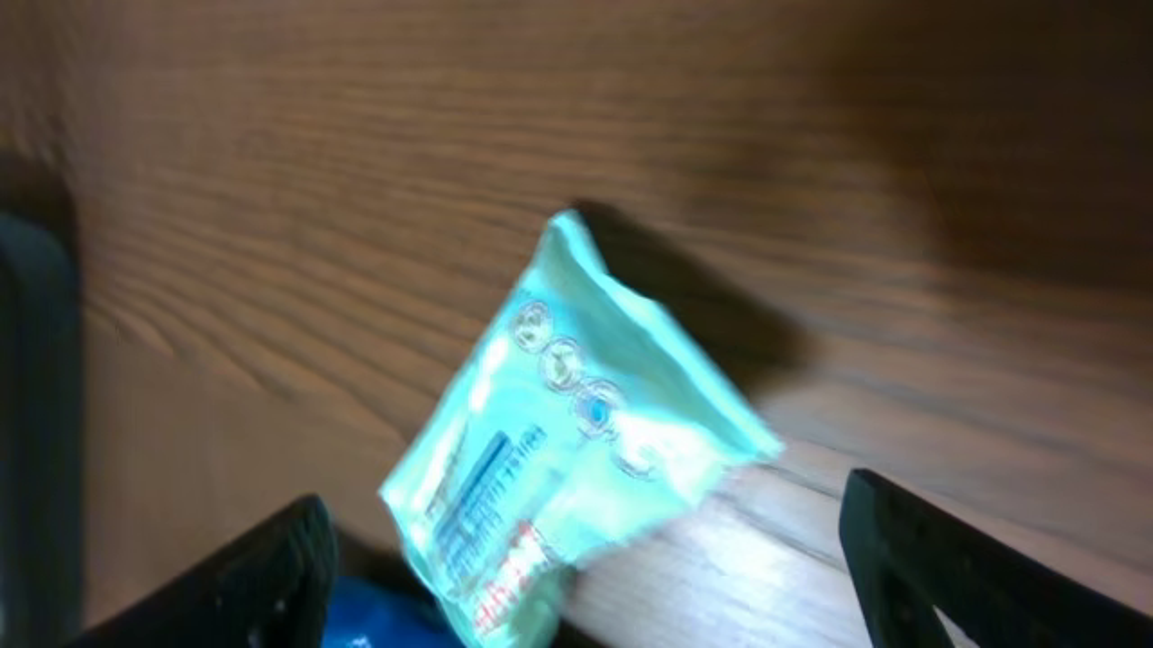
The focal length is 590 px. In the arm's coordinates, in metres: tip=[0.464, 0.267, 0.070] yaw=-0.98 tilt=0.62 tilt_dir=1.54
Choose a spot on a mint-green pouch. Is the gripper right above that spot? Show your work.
Mint-green pouch: at (590, 429)
Spot straight below the gripper: (676, 455)
Gap right in the image ≈ -0.022 m
Gap up in the image ≈ 0.003 m
Image right, in the arm's axes = (cos(yaw), sin(yaw)) = (cos(-0.98), sin(-0.98)) = (0.557, -0.830)
Image up, in the arm's axes = (-sin(yaw), cos(yaw)) = (0.830, 0.557)
Move = gap right × image right + gap up × image up = -0.022 × (0.557, -0.830) + 0.003 × (0.830, 0.557) = (-0.010, 0.020) m
New position = tip + move = (0.464, 0.267) + (-0.010, 0.020) = (0.454, 0.287) m
Distance to move = √((-0.010)² + 0.020²) = 0.022 m
Lined up (within 0.02 m)? 0.022 ≥ 0.02, so no
